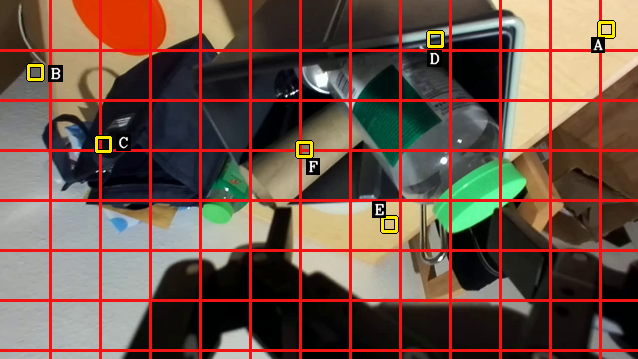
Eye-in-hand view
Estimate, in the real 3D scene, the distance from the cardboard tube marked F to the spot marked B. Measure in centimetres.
Somewhere around 89.5 cm.
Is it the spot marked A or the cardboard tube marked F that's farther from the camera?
My answer is the spot marked A.
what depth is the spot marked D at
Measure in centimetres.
The camera is 21.5 cm from the spot marked D.
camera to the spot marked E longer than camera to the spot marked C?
yes
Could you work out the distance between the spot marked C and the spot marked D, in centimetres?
Just about 52.0 cm.
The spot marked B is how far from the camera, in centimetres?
Looks like 87.2 cm.
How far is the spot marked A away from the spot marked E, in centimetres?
It's about 58.0 cm.
